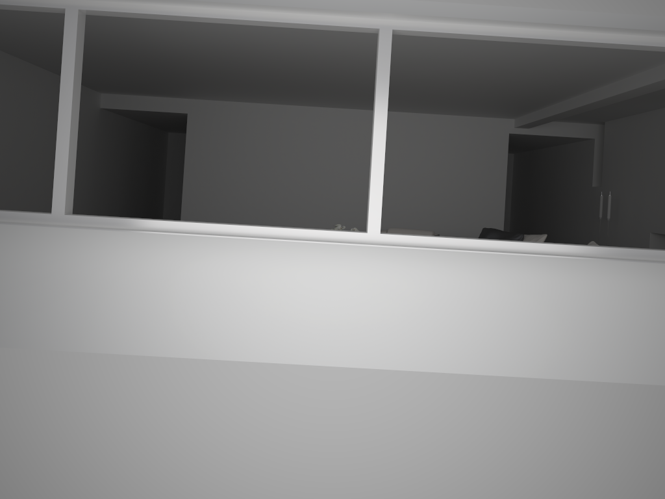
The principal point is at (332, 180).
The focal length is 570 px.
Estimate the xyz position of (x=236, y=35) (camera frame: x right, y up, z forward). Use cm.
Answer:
(-85, 129, 508)

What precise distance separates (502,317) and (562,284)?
46 centimetres

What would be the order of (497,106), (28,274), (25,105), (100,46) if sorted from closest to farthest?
1. (28,274)
2. (100,46)
3. (25,105)
4. (497,106)

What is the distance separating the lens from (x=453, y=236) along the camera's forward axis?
30.3 feet

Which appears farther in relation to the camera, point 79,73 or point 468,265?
point 468,265

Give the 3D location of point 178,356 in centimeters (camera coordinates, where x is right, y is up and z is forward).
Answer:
(-103, -117, 383)

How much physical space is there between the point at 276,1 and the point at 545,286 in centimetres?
264

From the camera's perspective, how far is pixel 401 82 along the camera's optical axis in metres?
6.81

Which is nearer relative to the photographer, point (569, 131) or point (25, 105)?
point (25, 105)

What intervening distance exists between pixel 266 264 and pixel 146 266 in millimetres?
804

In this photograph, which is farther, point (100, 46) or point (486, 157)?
point (486, 157)

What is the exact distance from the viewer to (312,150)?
9.23 metres

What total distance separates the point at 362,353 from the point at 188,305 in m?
1.21

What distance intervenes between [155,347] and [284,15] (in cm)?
233

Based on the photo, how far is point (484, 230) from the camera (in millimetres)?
7196

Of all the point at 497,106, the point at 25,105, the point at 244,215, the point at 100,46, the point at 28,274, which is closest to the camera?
the point at 28,274

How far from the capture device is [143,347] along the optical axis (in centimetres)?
382

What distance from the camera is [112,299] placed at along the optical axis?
383 centimetres

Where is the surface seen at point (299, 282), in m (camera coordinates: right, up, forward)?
(-0.22, -0.69, 3.84)

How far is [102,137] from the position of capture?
9348 millimetres

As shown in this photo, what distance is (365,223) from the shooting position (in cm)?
923

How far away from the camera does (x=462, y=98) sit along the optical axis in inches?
300

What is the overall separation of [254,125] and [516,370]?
6303 millimetres
